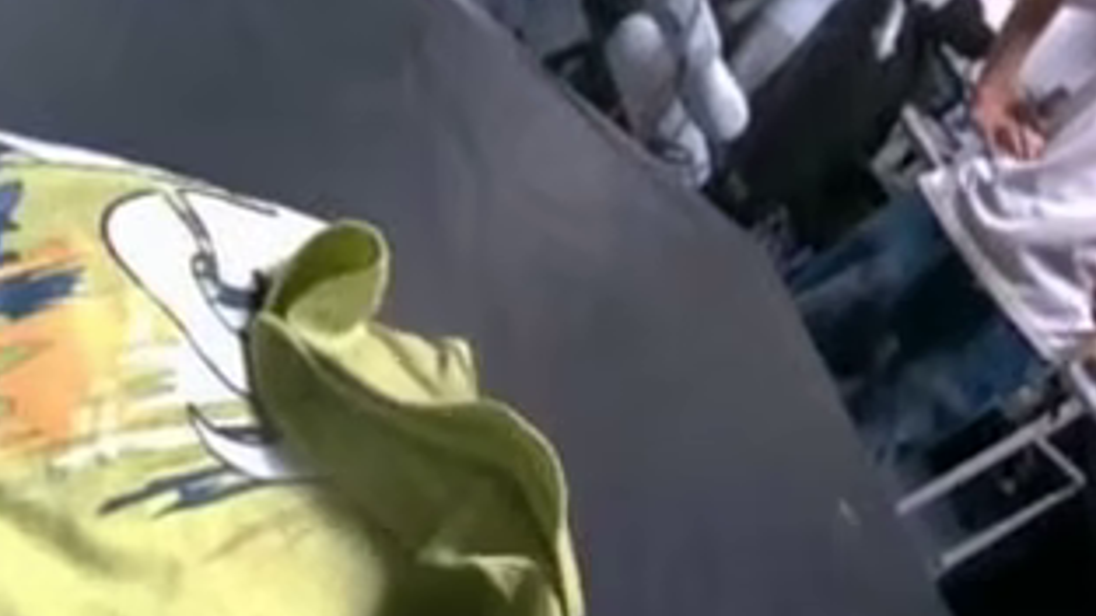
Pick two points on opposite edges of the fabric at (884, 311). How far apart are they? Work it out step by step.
True size ≈ 34.3 cm
Endpoints: (838, 249), (969, 425)
Size in pixels = √((969 - 838)² + (425 - 249)²) = 219 px
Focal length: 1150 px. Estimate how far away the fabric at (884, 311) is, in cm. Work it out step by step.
Distance from the camera = focal length · true size / size in pixels = 1150 · 34.3 / 219 = 180.1 cm
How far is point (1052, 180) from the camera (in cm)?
166.8
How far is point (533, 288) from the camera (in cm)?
45.3
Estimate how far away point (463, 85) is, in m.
0.513
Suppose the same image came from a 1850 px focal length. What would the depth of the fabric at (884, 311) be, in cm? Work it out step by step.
Distance from the camera = focal length · true size / size in pixels = 1850 · 34.3 / 219 = 289.7 cm
